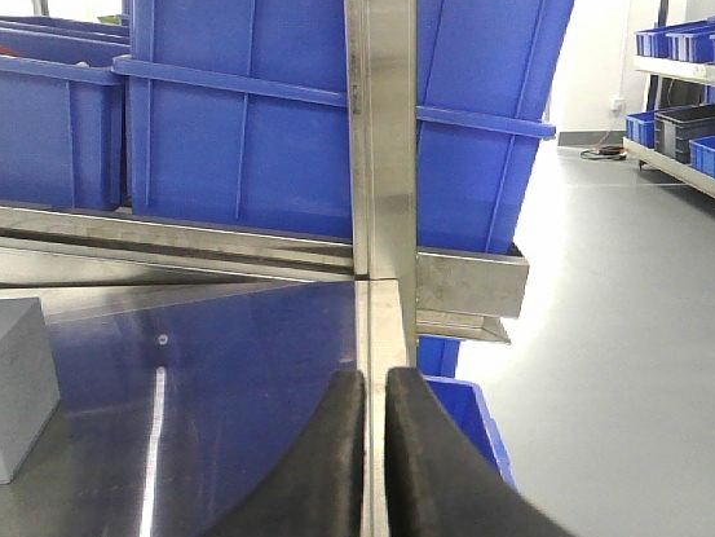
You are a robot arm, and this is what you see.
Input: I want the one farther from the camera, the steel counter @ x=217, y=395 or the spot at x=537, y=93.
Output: The spot at x=537, y=93 lies farther out.
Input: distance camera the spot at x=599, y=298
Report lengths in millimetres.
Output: About 2406 millimetres.
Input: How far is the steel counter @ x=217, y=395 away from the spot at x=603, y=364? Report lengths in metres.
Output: I get 1.730 metres.
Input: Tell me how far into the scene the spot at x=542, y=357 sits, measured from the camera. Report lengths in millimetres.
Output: That's 1999 millimetres.
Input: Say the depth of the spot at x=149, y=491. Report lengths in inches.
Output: Looks like 14.5 inches.
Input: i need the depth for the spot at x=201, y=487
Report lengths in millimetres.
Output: The spot at x=201, y=487 sits about 370 millimetres away.
